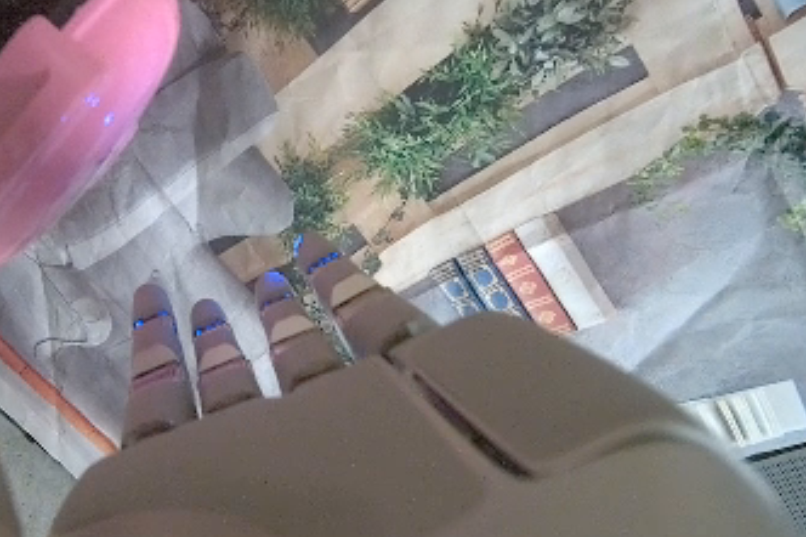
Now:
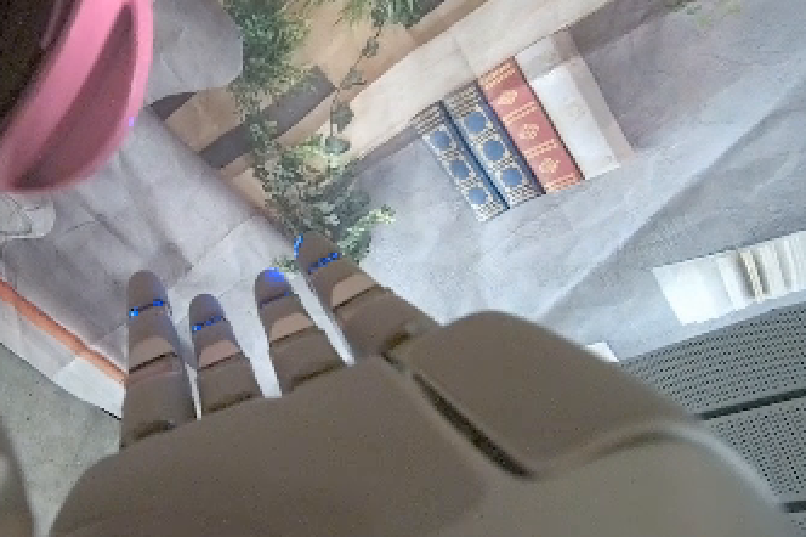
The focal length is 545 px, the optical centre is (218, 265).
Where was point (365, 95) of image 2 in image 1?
[392, 250]
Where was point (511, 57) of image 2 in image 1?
[511, 230]
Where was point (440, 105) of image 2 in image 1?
[454, 262]
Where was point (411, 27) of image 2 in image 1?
[430, 202]
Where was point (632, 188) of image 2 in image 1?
[618, 339]
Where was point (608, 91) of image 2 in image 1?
[591, 261]
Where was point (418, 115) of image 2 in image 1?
[436, 268]
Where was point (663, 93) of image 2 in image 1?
[635, 266]
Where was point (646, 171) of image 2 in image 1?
[628, 326]
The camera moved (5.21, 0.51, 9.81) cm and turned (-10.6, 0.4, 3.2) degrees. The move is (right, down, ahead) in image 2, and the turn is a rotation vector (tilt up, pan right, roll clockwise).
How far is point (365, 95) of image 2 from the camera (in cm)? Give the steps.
Match in image 1: (392, 250)
Lens distortion: small, but non-square pixels can throw off triangulation
Depth ≈ 50.6 cm
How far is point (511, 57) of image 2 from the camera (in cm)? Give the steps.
Match in image 1: (511, 230)
Lens distortion: small, but non-square pixels can throw off triangulation
Depth ≈ 45.6 cm
